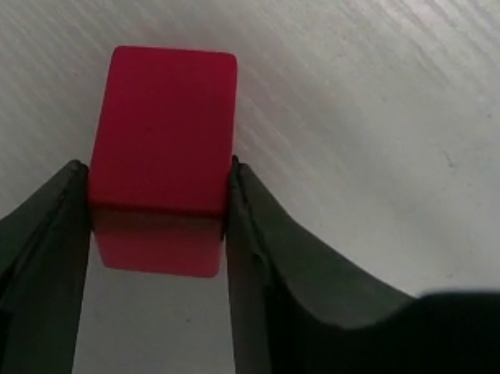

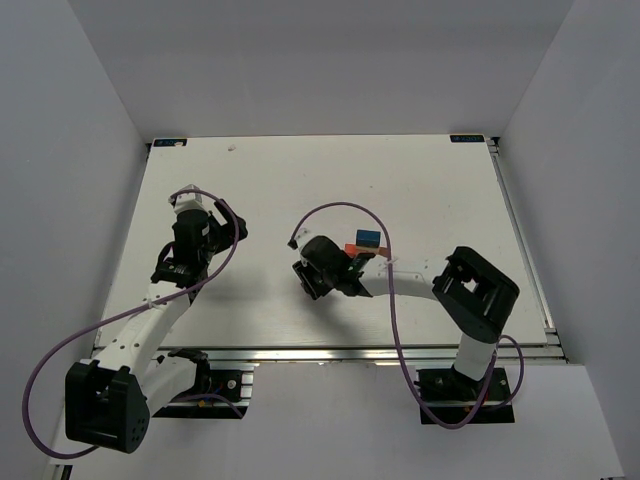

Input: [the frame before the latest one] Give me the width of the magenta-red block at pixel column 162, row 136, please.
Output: I'd say 29 millimeters.
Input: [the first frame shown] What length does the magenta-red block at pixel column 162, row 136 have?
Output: close to 56 millimeters
